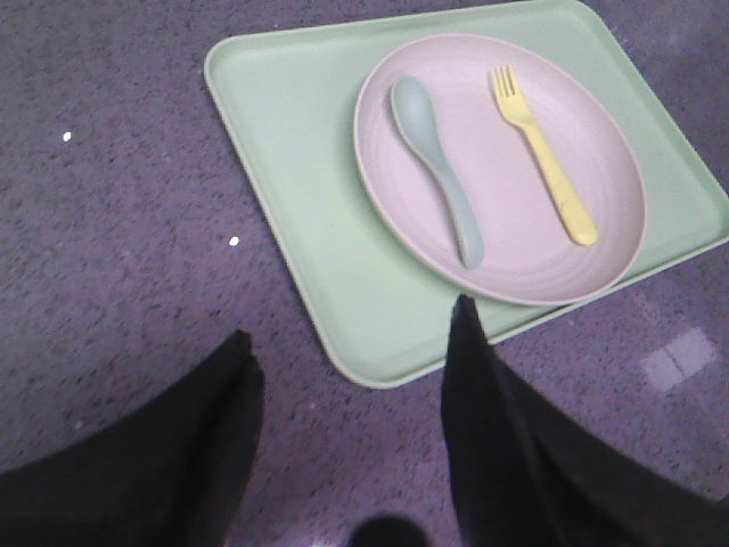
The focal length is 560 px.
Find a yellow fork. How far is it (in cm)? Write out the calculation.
Position in the image: (575, 217)
Opposite edges: (495, 69), (588, 244)
Span in the image = √((588 − 495)² + (244 − 69)²) = 198 px
Physical span ≈ 15.9 cm
Depth = focal length × physical span / span in the image = 560 × 15.9 / 198 = 45.0 cm
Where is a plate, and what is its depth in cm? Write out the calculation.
Position in the image: (532, 267)
Opposite edges: (385, 57), (612, 283)
Span in the image = √((612 − 385)² + (283 − 57)²) = 320 px
Physical span ≈ 22.5 cm
Depth = focal length × physical span / span in the image = 560 × 22.5 / 320 = 39.4 cm
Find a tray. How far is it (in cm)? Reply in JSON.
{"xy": [285, 88], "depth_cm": 40.5}
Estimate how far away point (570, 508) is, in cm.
7.0
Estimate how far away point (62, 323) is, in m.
0.299
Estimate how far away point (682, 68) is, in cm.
56.0
